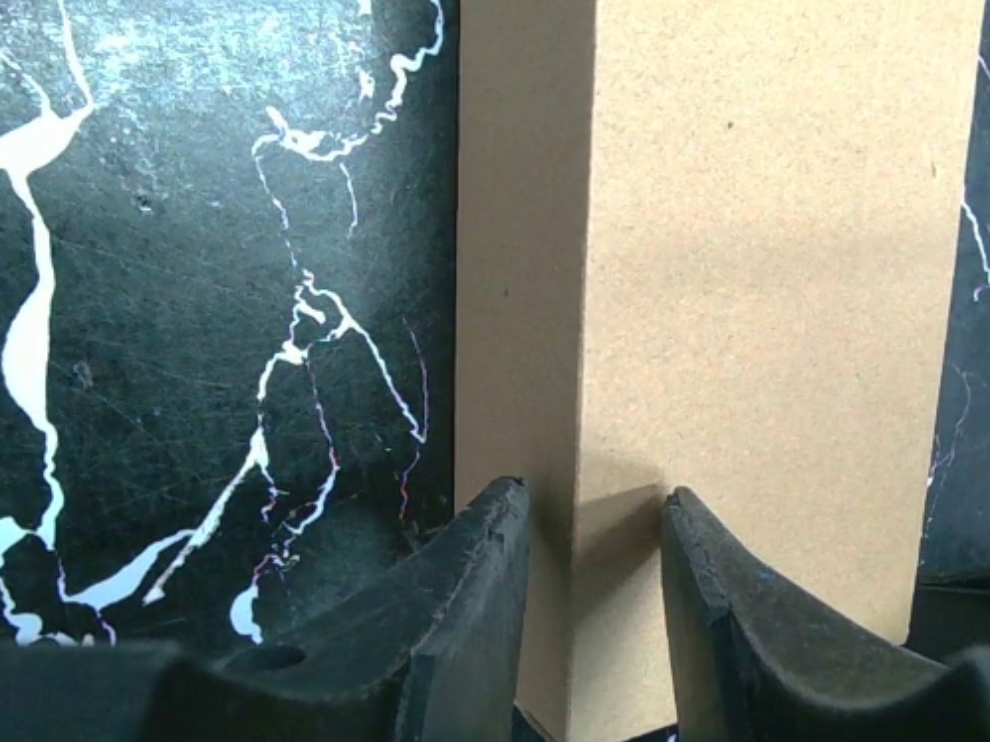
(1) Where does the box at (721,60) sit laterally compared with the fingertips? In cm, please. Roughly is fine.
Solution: right: 2
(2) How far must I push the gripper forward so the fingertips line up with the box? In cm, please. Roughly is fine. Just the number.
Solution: 5
